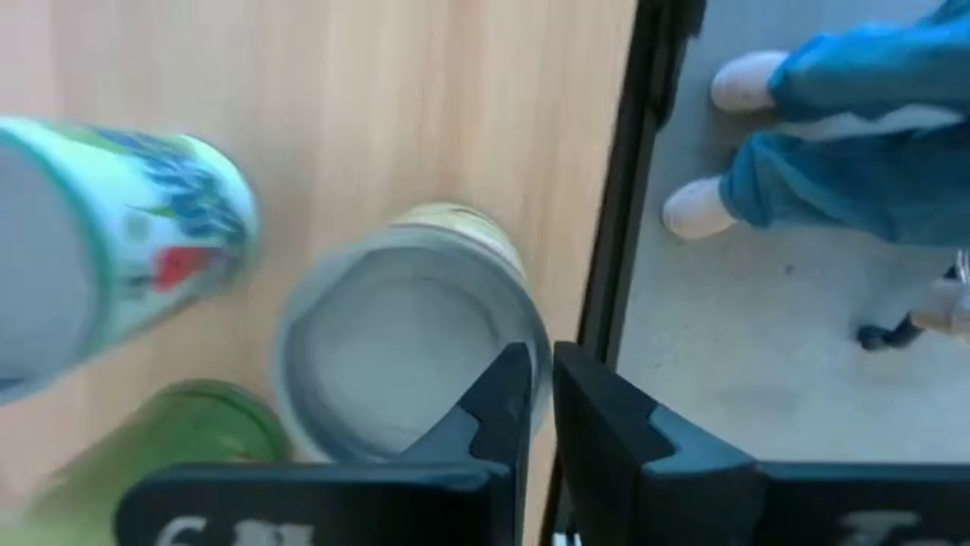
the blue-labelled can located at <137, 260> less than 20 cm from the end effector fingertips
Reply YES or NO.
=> YES
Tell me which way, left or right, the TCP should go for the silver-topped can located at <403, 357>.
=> left
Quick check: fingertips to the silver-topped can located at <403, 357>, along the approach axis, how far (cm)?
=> 1.2 cm
